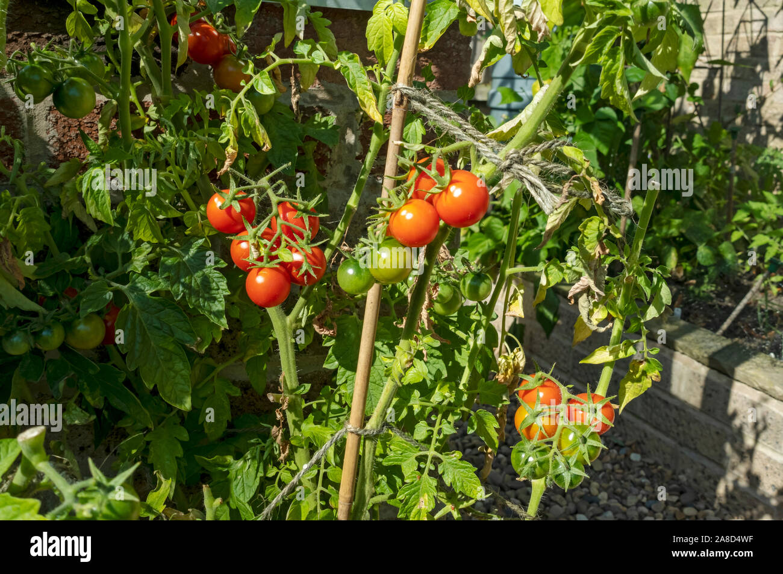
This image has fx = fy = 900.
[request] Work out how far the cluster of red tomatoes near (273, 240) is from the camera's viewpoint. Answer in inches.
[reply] Approximately 23.4 in.
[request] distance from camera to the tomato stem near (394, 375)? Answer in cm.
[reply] 63.9 cm or so.
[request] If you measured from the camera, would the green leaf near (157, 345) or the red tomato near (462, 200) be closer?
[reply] That's the red tomato.
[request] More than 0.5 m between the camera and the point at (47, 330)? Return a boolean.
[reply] true
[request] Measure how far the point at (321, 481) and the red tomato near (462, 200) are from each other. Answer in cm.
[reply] The distance is about 28.1 cm.
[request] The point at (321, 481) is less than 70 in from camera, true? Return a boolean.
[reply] true
